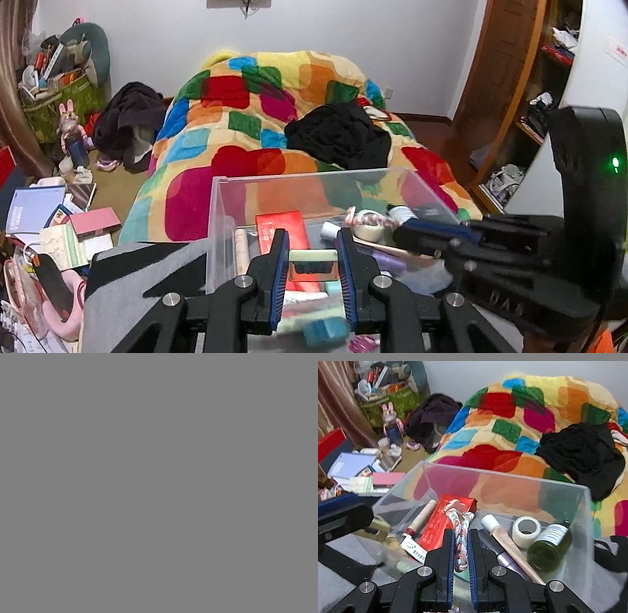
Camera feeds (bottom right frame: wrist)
Question: Which of the spot at pixel x=352, y=362 or the spot at pixel x=598, y=428 is the shorter distance from the camera?
Answer: The spot at pixel x=598, y=428

Question: What's nearer the camera in this picture, the spot at pixel x=569, y=418 or the spot at pixel x=327, y=520?
Answer: The spot at pixel x=327, y=520

Question: Measure the spot at pixel x=415, y=417 to the spot at pixel x=598, y=428, straight line.
Answer: 34.4 inches

Question: Tell me how far into the scene the spot at pixel x=415, y=417 sits, measured from the camera.
Answer: 36.0 inches

Question: Which is at less depth: the spot at pixel x=321, y=508 or the spot at pixel x=596, y=514?
Answer: The spot at pixel x=321, y=508

Question: Determine the distance from the spot at pixel x=352, y=362 to the spot at pixel x=569, y=418.
Answer: 83.8 inches

